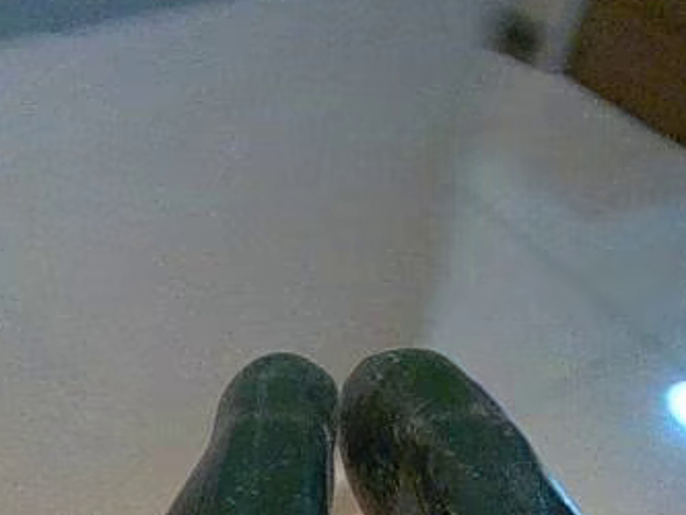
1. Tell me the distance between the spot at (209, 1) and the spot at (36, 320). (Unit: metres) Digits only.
0.233
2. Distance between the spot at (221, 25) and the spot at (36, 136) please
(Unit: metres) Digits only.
0.125
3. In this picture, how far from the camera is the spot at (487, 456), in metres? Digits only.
0.072
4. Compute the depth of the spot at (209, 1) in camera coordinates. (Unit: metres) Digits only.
0.478
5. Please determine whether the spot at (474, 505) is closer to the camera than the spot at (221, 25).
Yep
